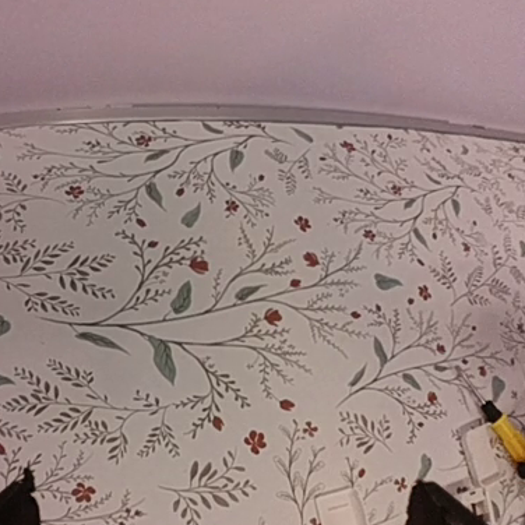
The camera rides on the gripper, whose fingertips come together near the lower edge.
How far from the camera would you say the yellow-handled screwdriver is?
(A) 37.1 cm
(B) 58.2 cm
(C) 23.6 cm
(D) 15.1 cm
(A)
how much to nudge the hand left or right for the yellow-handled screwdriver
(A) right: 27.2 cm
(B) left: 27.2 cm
(A)
